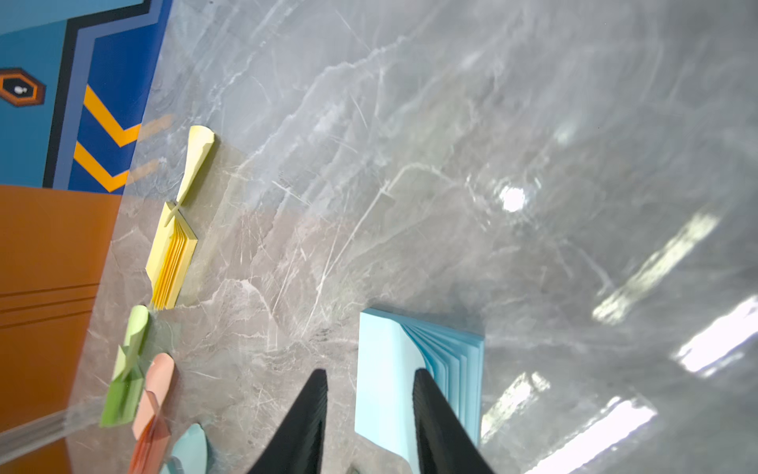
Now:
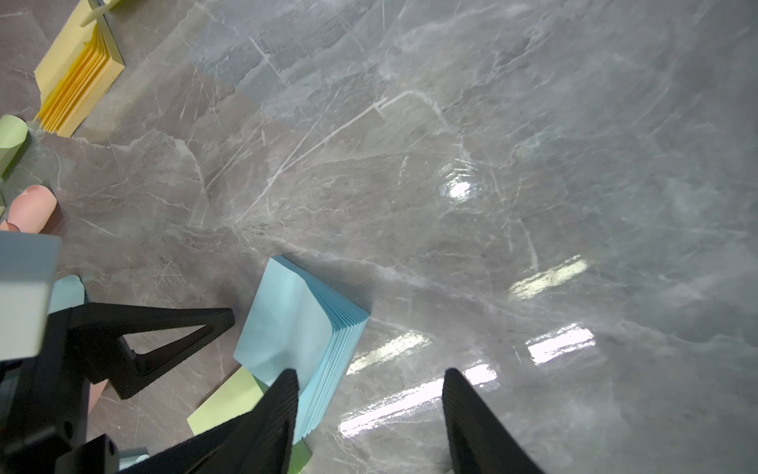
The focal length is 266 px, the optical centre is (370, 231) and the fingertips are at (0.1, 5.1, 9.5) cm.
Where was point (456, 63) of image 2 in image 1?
[437, 126]
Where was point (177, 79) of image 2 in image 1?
[232, 234]
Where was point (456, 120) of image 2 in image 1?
[457, 172]
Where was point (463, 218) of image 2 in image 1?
[504, 260]
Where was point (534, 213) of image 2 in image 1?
[578, 227]
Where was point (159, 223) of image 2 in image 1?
[245, 356]
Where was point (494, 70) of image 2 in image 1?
[473, 116]
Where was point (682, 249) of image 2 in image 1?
out of view
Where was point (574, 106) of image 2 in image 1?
[568, 111]
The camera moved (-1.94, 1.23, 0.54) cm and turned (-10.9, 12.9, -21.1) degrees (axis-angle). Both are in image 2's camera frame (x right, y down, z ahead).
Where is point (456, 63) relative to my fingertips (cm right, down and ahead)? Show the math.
Match in image 1: (437, 126)
Lens distortion: small, but non-square pixels can throw off triangulation
Depth ≈ 15.3 cm
Right of the camera ≈ 5.0 cm
Down from the camera ≈ -9.0 cm
Offset = (right, down, depth) - fingertips = (5.0, -9.0, 15.3) - (0.1, 5.1, 9.5) = (4.9, -14.1, 5.8) cm
Would the fingertips close on that exact spot? no
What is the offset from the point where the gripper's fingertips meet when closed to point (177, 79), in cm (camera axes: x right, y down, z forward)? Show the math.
Match in image 1: (232, 234)
Lens distortion: small, but non-square pixels can throw off triangulation
Depth ≈ 22.3 cm
Right of the camera ≈ -16.3 cm
Down from the camera ≈ -11.9 cm
Offset = (right, down, depth) - fingertips = (-16.3, -11.9, 22.3) - (0.1, 5.1, 9.5) = (-16.4, -17.0, 12.8) cm
Would the fingertips close on that exact spot? no
